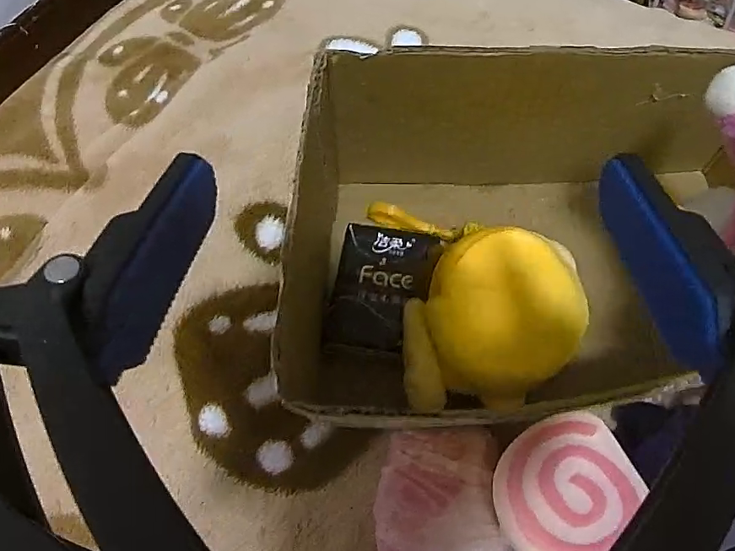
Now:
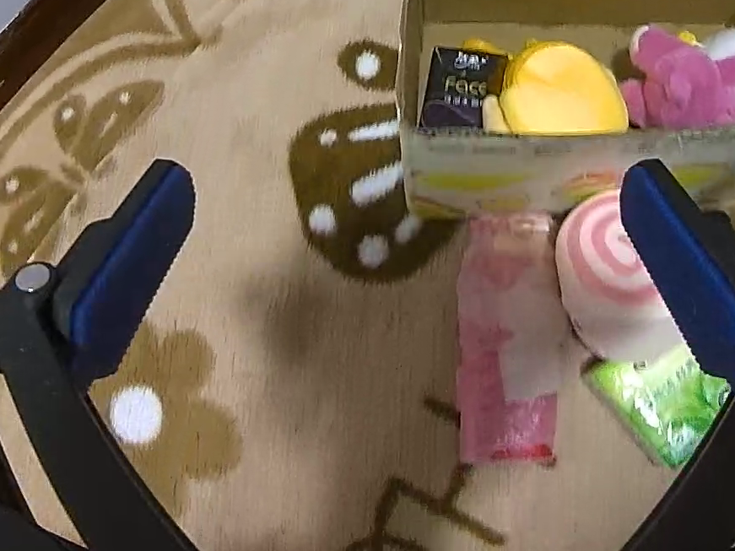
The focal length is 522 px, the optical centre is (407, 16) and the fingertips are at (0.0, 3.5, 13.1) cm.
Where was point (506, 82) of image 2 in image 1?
[434, 287]
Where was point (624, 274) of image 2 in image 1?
[576, 524]
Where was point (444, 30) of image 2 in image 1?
[362, 194]
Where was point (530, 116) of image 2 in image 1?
[463, 335]
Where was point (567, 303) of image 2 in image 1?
[506, 538]
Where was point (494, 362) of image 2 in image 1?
out of view
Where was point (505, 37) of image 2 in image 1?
[435, 203]
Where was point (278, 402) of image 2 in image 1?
out of view
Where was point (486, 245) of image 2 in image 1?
[409, 464]
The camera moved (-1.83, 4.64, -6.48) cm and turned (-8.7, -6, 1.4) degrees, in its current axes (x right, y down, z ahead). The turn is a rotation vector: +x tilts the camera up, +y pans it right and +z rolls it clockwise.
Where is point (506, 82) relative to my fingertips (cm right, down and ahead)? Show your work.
Match in image 1: (434, 287)
Lens distortion: too large to triangulate
Depth ≈ 27.1 cm
Right of the camera = (x - centre x) · depth / focal length = (506 - 407) · 27.1 / 522 = 5.1 cm
Down from the camera = (y - centre y) · depth / focal length = (82 - 16) · 27.1 / 522 = 3.4 cm
Offset = (right, down, depth) - fingertips = (5.1, 3.4, 27.1) - (0.0, 3.5, 13.1) = (5.1, -0.1, 14.0) cm
Would closing now pinch that exact spot? no
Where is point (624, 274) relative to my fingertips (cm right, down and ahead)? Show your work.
Match in image 1: (576, 524)
Lens distortion: too large to triangulate
Depth ≈ 19.0 cm
Right of the camera ≈ 9.3 cm
Down from the camera ≈ 11.1 cm
Offset = (right, down, depth) - fingertips = (9.3, 11.1, 19.0) - (0.0, 3.5, 13.1) = (9.3, 7.6, 5.9) cm
Would closing now pinch that exact spot? no
